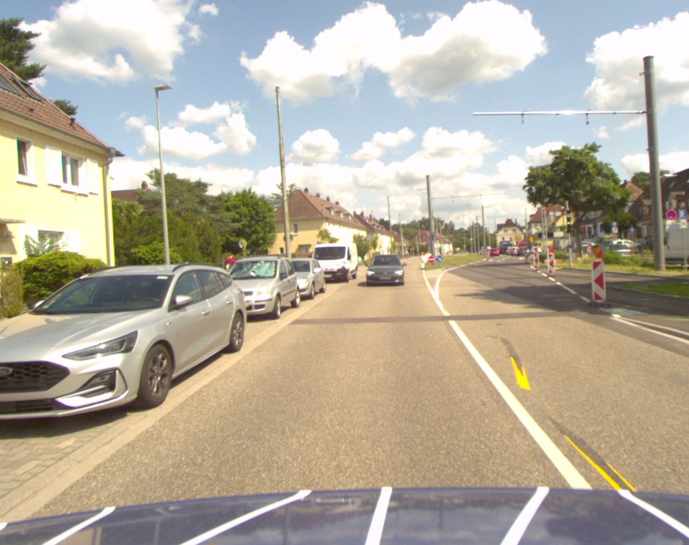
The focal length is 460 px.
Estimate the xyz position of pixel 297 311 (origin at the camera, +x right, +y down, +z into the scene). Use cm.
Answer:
(-129, 113, 1366)

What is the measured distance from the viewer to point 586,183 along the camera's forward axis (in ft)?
121

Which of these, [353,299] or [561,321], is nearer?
[561,321]

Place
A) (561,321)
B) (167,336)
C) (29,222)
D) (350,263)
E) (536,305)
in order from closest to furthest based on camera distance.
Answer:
(167,336) → (561,321) → (536,305) → (29,222) → (350,263)

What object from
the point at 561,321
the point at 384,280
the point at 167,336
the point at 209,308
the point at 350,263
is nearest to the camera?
the point at 167,336

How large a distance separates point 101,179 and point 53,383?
17.8 meters

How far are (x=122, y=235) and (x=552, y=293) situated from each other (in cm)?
1980

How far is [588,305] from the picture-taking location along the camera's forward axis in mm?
12701

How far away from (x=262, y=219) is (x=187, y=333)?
5301 cm

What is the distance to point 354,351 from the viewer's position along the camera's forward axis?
806 centimetres

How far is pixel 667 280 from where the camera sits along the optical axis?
1772 centimetres

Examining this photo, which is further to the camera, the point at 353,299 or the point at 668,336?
the point at 353,299

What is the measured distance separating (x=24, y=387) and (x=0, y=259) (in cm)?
1296

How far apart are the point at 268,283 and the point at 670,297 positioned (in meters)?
11.8

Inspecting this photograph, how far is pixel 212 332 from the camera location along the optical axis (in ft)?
22.1

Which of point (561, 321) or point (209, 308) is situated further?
point (561, 321)

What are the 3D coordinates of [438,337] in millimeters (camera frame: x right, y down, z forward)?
(1933, 1291, 9150)

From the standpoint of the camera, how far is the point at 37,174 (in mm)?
16383

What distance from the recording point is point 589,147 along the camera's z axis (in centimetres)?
3748

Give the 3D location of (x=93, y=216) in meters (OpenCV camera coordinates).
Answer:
(-9.74, -2.22, 19.16)

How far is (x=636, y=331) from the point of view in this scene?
28.0 feet

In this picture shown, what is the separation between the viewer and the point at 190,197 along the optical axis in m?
47.6

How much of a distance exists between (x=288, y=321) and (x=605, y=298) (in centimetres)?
995
